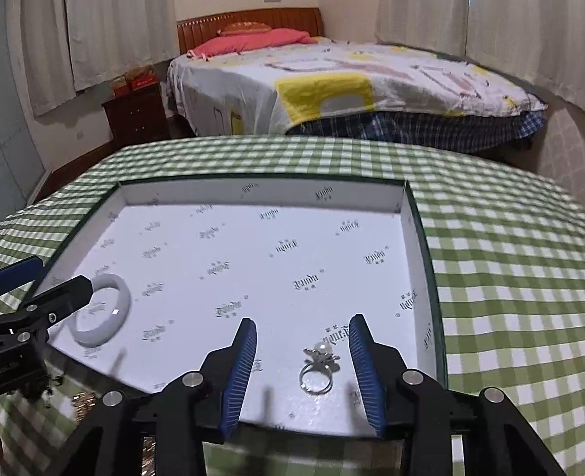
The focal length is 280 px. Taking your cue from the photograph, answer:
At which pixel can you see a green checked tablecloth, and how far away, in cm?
(529,315), 15.7 cm

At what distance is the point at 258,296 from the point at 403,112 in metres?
0.594

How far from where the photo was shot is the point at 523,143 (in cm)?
103.5

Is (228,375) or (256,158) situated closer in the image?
(228,375)

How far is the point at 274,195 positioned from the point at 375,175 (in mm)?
152

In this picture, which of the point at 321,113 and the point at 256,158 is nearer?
the point at 256,158

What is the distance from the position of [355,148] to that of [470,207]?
20.8cm

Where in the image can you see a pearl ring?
(316, 372)

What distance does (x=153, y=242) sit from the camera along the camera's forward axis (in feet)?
0.829

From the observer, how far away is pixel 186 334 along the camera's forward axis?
17.6 cm

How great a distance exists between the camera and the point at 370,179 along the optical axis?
0.245 m

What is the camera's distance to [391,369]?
0.080 meters

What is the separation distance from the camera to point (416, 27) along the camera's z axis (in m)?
1.313

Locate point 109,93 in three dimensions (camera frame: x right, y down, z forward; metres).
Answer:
(-1.527, -1.231, 1.744)

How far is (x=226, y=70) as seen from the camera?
2.188ft

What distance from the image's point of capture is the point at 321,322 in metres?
0.177

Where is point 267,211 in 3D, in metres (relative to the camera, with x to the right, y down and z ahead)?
(-0.024, -0.026, 0.273)

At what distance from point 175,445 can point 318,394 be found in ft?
0.357

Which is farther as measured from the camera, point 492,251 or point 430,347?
point 492,251
